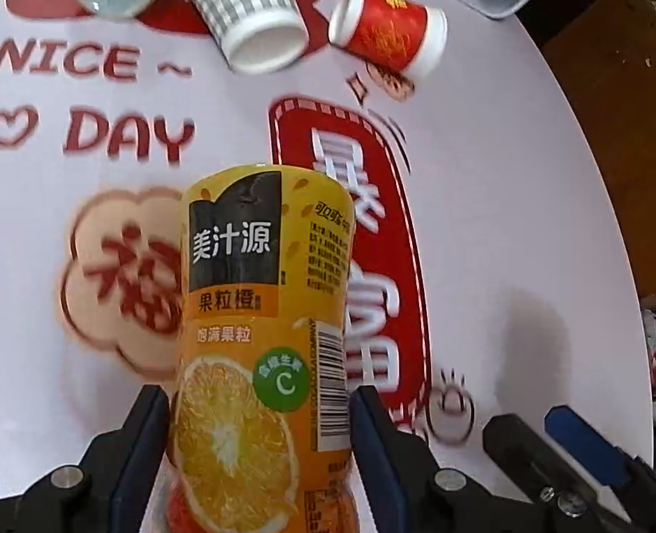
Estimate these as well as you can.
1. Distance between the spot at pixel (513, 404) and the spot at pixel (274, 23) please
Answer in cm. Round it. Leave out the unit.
29
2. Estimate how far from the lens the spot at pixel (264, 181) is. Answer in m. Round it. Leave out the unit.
0.11
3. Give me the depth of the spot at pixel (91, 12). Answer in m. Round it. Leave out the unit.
0.21
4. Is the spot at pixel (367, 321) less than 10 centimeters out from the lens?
no
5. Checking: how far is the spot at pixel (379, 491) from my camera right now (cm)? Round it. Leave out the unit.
9
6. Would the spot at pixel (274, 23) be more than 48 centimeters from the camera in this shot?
no
